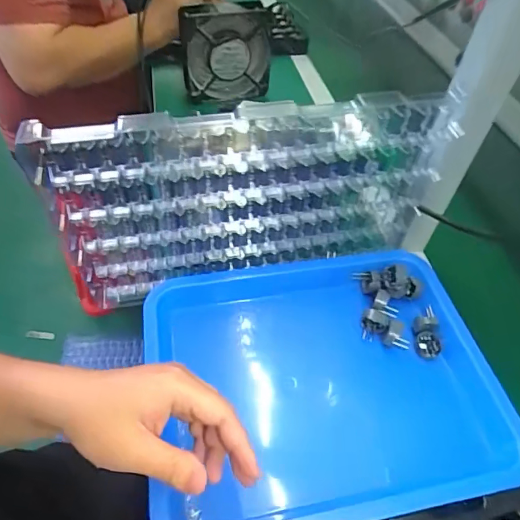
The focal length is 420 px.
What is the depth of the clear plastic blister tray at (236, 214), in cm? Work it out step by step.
Edges: (22, 169), (458, 133)
Physical size ≈ 43.5 cm
Size in pixels = √((458 - 22)² + (169 - 133)²) = 437 px
Depth = focal length × physical size / size in pixels = 420 × 43.5 / 437 = 41.8 cm
